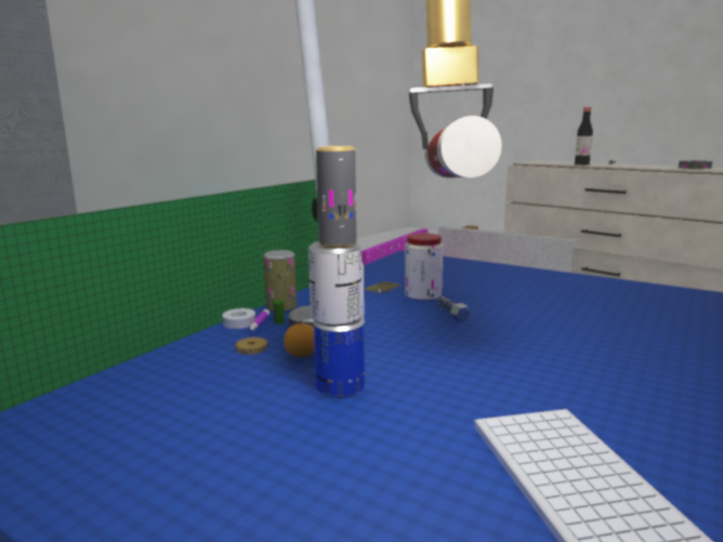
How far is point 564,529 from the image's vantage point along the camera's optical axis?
504 millimetres

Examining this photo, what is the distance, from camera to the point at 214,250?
146.9cm

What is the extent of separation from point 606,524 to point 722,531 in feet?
0.382

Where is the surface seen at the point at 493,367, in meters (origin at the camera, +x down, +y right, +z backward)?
(0.156, 0.213, -0.870)

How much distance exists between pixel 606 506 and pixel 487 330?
1.675 ft

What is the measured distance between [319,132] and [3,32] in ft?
5.517

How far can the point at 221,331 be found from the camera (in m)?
1.032

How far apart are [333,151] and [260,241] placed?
0.967 meters

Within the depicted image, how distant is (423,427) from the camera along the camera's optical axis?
0.699 m

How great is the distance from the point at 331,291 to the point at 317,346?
0.295 feet

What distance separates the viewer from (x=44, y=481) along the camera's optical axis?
1.963 feet

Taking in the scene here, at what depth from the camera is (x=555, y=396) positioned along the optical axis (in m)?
0.776

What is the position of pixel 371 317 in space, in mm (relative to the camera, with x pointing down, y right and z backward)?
(95, 21, -1100)

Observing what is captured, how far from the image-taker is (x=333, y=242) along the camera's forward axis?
0.723 m

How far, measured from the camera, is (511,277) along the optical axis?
4.512 ft

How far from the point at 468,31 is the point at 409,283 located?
1.861 ft

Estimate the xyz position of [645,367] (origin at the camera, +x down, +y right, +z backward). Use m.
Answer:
(0.155, 0.456, -0.866)

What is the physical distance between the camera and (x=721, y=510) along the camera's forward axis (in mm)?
547
